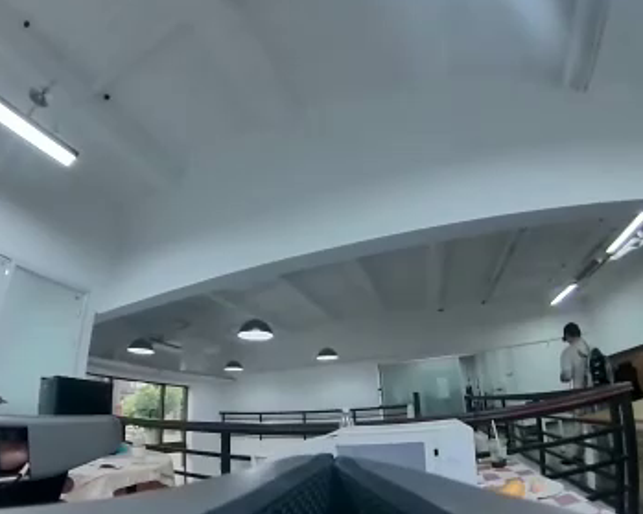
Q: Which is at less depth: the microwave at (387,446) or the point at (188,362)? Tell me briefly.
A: The microwave at (387,446), by the look of it.
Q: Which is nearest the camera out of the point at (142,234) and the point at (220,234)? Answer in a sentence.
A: That would be the point at (220,234).
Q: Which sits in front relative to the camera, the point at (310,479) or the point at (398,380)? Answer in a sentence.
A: I'd say the point at (310,479).
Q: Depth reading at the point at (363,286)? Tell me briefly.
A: Around 13.8 ft.
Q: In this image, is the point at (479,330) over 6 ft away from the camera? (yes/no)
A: yes
